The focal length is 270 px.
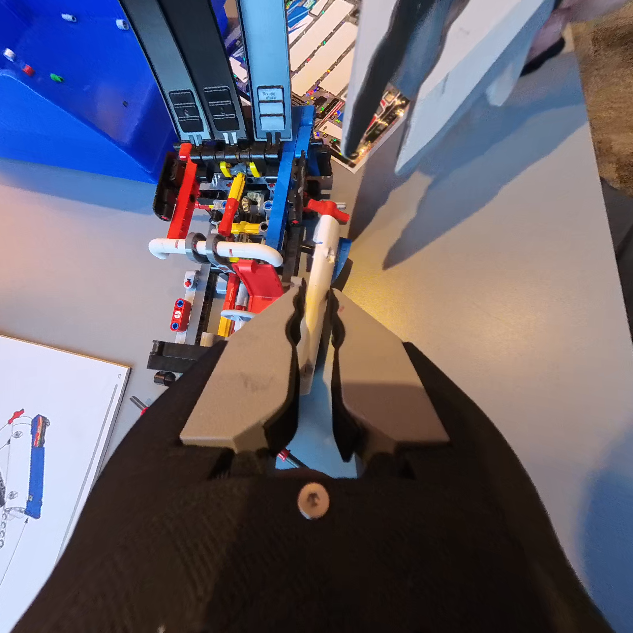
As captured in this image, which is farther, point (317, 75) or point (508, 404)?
point (317, 75)

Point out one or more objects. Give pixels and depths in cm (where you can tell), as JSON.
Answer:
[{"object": "glittery sticker sheet", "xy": [325, 78], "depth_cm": 23.1}, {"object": "smooth white tube", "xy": [320, 270], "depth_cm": 14.1}, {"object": "small red cross-shaped cap", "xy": [327, 208], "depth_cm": 14.4}, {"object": "lego model", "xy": [239, 219], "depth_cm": 18.3}, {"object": "glossy blue bin", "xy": [68, 102]}, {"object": "bent white pipe", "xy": [219, 248], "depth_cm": 14.0}]

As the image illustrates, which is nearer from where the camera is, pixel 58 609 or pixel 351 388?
pixel 58 609

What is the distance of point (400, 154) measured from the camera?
0.366ft

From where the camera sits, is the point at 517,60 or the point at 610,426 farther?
the point at 610,426

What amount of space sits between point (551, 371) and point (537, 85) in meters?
0.211

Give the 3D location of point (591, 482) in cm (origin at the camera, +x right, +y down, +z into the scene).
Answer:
(15.0, 9.1, 14.5)

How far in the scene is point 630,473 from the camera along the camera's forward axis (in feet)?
0.471

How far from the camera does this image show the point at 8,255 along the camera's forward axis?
9.83 inches

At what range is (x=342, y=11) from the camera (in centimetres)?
24.3

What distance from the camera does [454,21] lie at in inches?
3.65

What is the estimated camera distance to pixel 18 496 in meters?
0.195

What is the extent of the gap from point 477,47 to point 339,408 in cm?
12.7

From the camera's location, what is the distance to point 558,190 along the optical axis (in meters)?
0.181

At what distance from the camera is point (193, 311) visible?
18.3 cm

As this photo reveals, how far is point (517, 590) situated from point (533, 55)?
24.9cm

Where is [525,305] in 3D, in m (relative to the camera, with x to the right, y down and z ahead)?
(0.133, -0.007, 0.170)

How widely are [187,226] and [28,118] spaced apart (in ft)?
0.437
